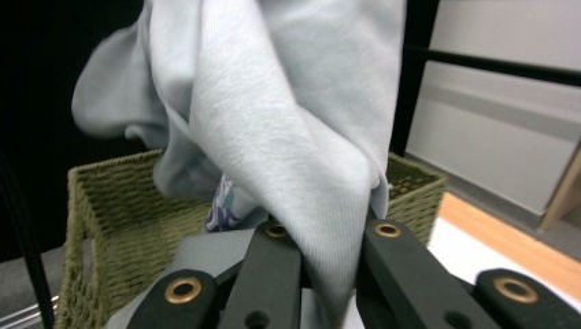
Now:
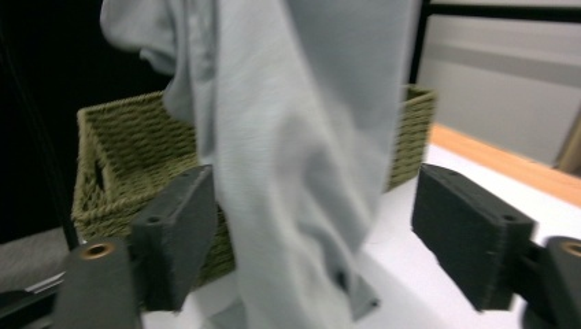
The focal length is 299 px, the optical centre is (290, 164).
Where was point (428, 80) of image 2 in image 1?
[422, 119]
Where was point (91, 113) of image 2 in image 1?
[82, 172]
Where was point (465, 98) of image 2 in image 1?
[457, 139]
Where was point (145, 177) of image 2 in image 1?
[136, 237]
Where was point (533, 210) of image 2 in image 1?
hidden
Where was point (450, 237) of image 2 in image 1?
on the gripper
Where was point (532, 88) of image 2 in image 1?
[522, 136]
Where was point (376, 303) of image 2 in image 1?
out of view
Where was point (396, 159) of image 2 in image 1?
hidden
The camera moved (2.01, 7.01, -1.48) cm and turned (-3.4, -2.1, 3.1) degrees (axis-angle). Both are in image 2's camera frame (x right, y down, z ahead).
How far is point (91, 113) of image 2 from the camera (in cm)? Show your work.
Same point in image 1: (82, 172)
Lens distortion: small
Without the rotation = (82, 172) rotated by (3.4, 2.1, -3.1) degrees = (98, 165)
Parallax in y = 165 - 113 = 52 px
Pixels from centre = 165 - 164 = 1 px
Depth = (focal length * move down - pixels from centre * move ahead) / parallax = (299 * 7.01 - 1 * (-1.48)) / 52 = (2095.99 - (-1.48)) / 52 = 2097.47 / 52 = 40.3 cm
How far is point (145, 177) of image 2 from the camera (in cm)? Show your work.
Same point in image 1: (136, 237)
Lens distortion: small
Without the rotation = (136, 237) rotated by (3.4, 2.1, -3.1) degrees = (155, 225)
Parallax in y = 225 - 177 = 48 px
Pixels from centre = 225 - 164 = 61 px
Depth = (focal length * move down - pixels from centre * move ahead) / parallax = (299 * 7.01 - 61 * (-1.48)) / 48 = (2095.99 - (-90.28)) / 48 = 2186.27 / 48 = 45.5 cm
